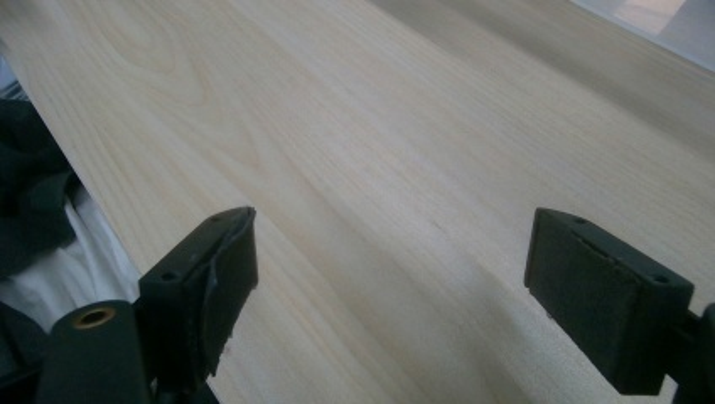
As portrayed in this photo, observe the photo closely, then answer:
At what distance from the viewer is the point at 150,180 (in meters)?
0.158

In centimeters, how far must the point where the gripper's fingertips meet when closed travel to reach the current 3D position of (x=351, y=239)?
2.7

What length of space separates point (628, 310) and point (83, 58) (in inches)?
10.04

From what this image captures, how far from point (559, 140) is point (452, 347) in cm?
8.9

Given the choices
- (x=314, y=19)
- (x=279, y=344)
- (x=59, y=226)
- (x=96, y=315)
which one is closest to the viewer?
(x=96, y=315)

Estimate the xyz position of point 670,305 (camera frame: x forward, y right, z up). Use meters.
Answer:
(0.063, 0.054, -0.018)

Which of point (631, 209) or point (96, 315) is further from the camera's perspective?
point (631, 209)

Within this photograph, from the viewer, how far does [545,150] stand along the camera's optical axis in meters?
0.141

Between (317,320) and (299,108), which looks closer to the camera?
(317,320)

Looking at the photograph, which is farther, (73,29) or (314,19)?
(73,29)

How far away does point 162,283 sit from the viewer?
62 millimetres

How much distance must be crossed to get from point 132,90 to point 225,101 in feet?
0.173

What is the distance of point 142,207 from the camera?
153 millimetres

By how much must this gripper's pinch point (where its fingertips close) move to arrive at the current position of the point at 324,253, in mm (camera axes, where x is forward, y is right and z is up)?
(23, -21, -13)

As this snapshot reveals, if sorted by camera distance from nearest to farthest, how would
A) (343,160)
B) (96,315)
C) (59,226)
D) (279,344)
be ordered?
(96,315)
(279,344)
(343,160)
(59,226)

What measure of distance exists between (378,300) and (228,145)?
0.093 m

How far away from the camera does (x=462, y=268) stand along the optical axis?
0.127 m

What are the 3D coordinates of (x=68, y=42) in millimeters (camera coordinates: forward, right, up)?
(203, -161, 89)

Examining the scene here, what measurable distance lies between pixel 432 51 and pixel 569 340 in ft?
0.420

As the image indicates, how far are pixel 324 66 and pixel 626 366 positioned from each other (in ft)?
0.506

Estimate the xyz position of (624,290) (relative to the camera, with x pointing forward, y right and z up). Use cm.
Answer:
(6.6, 4.9, -1.6)

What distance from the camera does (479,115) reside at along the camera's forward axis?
0.493 ft

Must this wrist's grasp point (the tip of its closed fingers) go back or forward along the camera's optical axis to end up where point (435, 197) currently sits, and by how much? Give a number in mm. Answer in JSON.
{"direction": "forward", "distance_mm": 26}

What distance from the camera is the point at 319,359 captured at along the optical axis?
0.398 ft

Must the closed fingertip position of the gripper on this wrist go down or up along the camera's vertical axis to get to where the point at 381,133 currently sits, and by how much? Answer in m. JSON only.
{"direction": "up", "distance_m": 0.035}

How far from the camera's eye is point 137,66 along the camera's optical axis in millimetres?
188

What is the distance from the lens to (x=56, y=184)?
23.7cm
